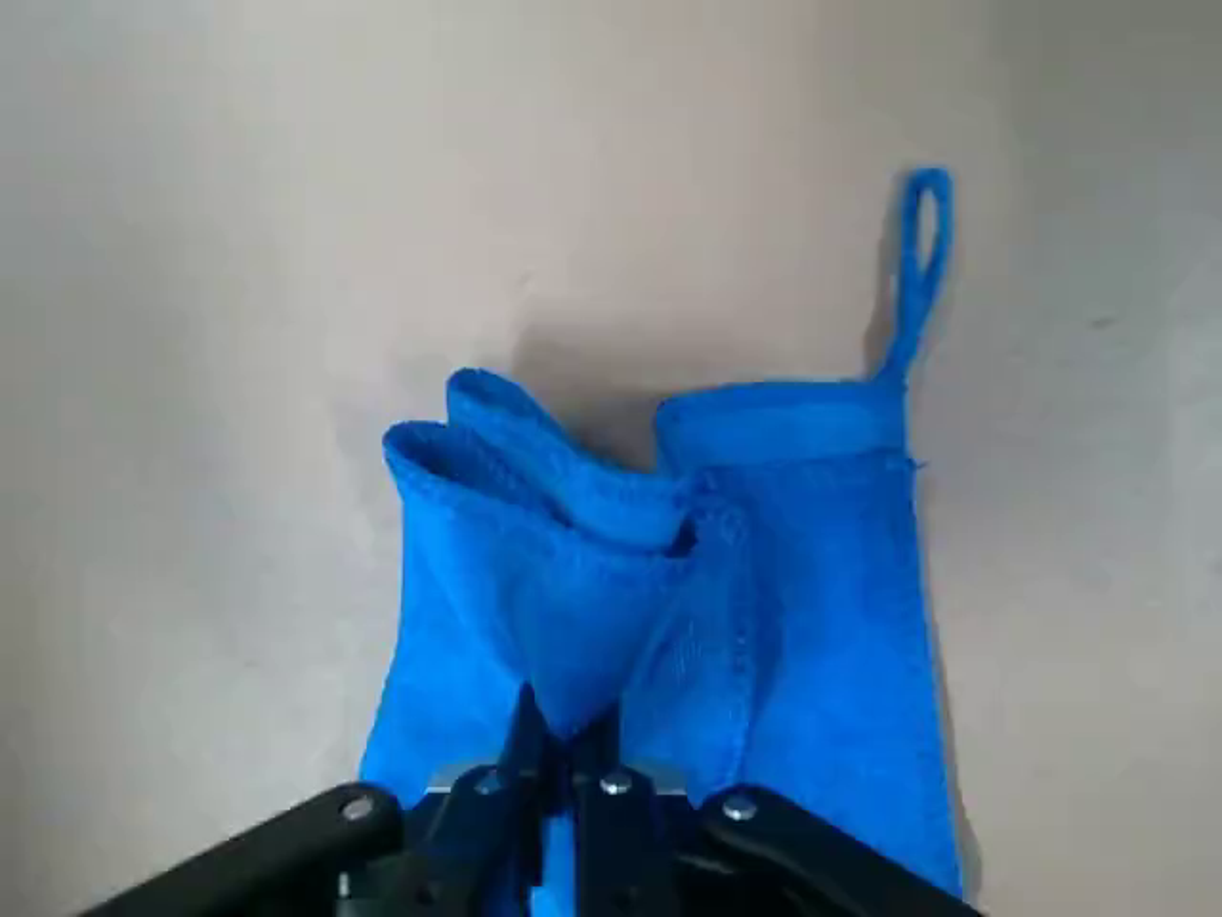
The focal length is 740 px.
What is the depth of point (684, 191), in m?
0.169
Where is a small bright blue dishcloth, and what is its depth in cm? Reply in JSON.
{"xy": [728, 593], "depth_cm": 16.7}
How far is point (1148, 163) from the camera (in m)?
0.156
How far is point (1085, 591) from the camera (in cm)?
17.3
